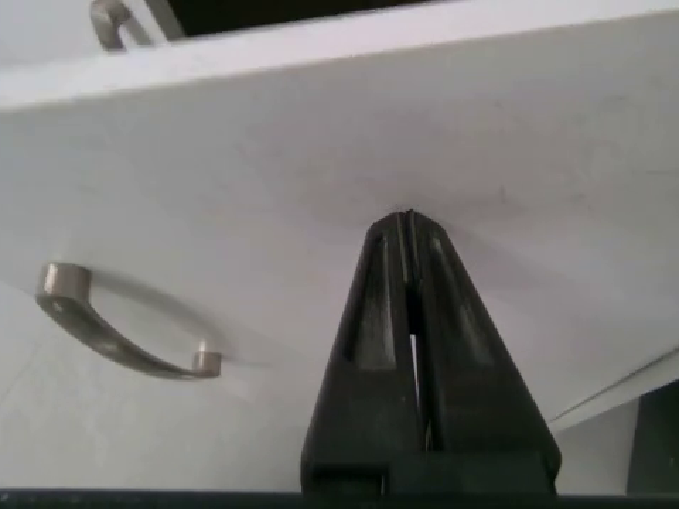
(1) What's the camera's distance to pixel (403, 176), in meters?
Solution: 0.124 m
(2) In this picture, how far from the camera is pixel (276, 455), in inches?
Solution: 34.8 in
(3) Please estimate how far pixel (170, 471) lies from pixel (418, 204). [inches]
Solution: 38.0 in
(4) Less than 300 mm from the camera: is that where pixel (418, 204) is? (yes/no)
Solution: Yes
